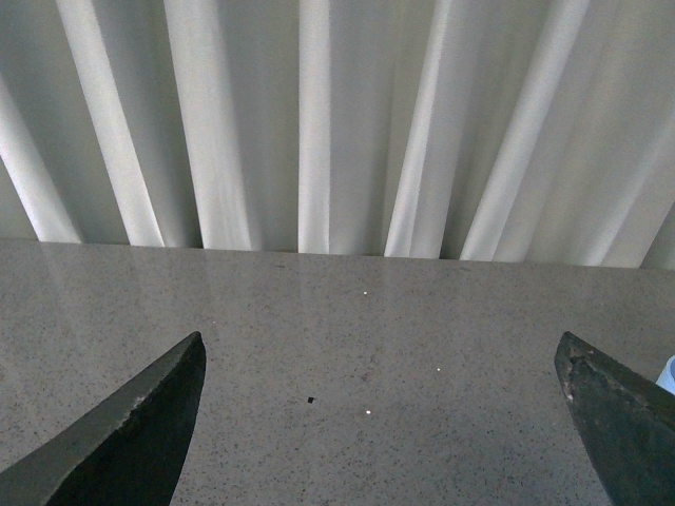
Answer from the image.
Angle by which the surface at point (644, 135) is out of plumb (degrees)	2
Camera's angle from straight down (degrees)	59
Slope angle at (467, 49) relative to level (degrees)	87
